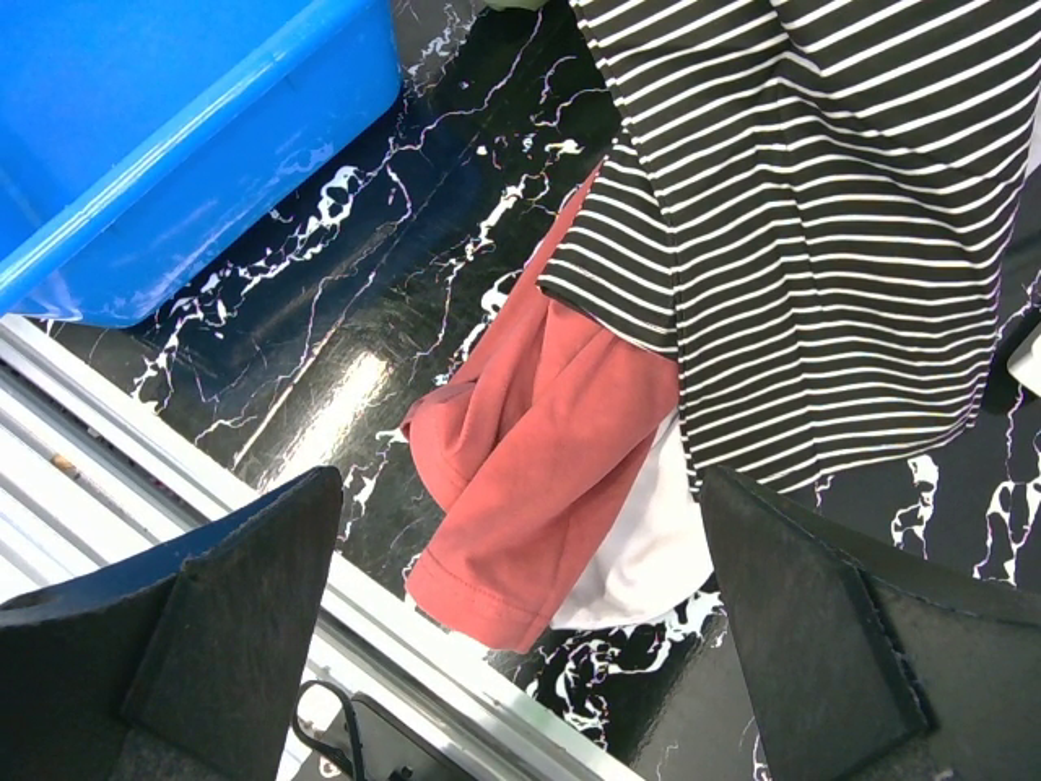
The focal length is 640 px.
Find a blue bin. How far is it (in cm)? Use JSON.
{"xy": [121, 114], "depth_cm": 42.8}
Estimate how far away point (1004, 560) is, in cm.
35.0
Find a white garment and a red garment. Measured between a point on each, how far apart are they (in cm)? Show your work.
White garment: pixel (653, 562), depth ~ 35.2 cm
Red garment: pixel (529, 448), depth ~ 32.6 cm
Difference across the image ~ 9.4 cm
Depth difference = 35.2 - 32.6 = 2.6 cm
Distance = sqrt(difference across the image**2 + depth difference**2) = sqrt(9.4**2 + 2.6**2) = 9.8 cm
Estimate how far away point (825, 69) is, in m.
0.22
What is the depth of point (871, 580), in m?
0.08
